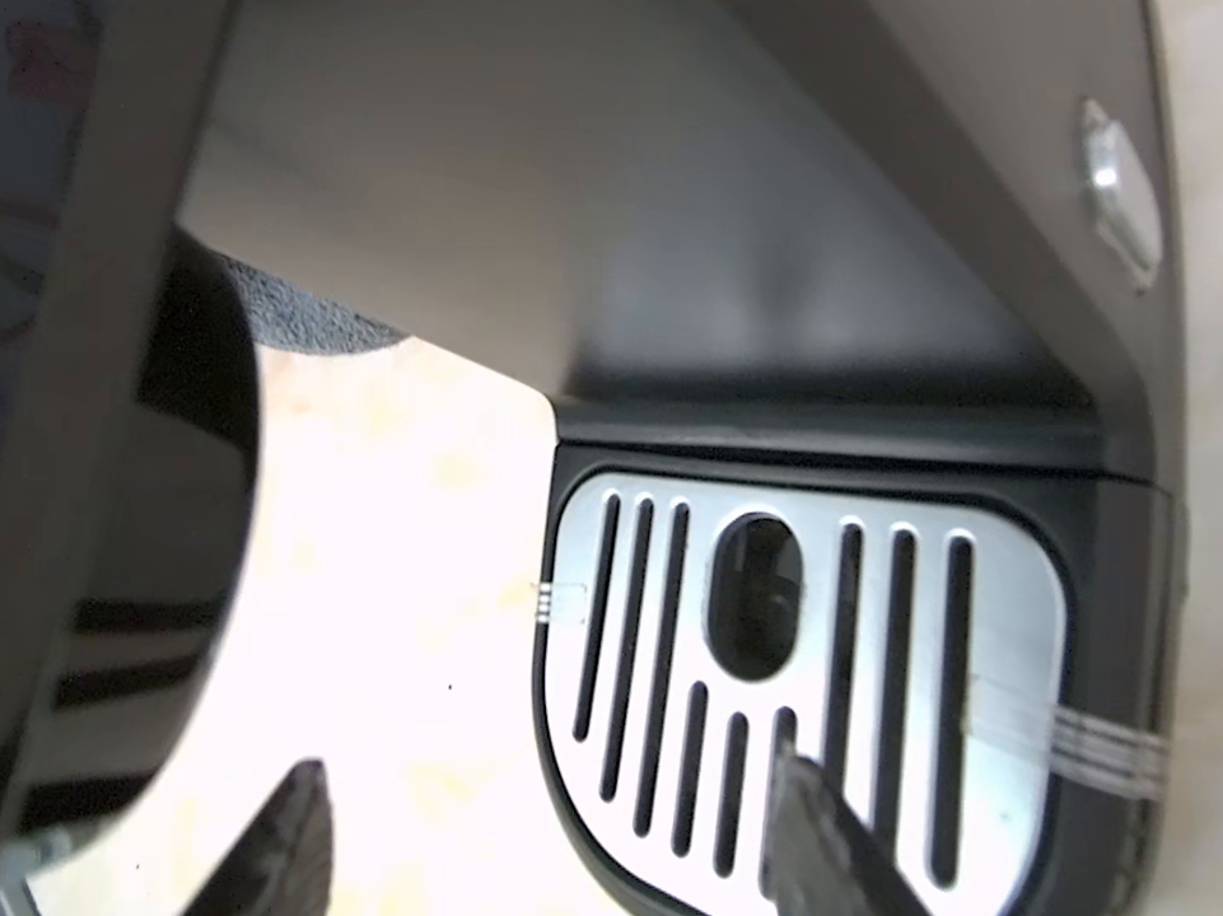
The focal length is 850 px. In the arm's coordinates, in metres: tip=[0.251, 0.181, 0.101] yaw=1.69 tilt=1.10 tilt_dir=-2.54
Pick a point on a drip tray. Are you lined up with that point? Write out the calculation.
Drip tray: at (916, 659)
Going straight down, the gripper lands at: (890, 801)
Gap right in the image ≈ 0.016 m
Gap up in the image ≈ 0.020 m
Image right, in the arm's axes = (cos(yaw), sin(yaw)) = (cos(1.69), sin(1.69)) = (-0.119, 0.993)
Image up, in the arm's axes = (-sin(yaw), cos(yaw)) = (-0.993, -0.119)
Move = gap right × image right + gap up × image up = 0.016 × (-0.119, 0.993) + 0.020 × (-0.993, -0.119) = (-0.022, 0.014) m
New position = tip + move = (0.251, 0.181) + (-0.022, 0.014) = (0.229, 0.195) m
Distance to move = √((-0.022)² + 0.014²) = 0.026 m
Lined up (within 0.02 m)? 0.026 ≥ 0.02, so no
